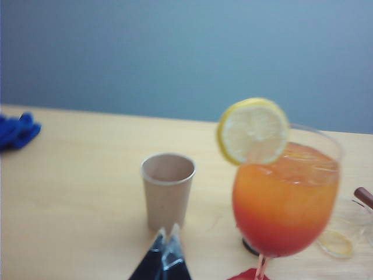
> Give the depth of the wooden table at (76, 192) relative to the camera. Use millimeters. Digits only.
438
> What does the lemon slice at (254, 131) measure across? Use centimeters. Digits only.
5.4
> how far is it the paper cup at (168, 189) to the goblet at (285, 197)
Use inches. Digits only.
6.9
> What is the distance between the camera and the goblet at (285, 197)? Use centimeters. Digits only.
17.8
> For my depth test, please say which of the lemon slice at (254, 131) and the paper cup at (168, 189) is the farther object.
paper cup
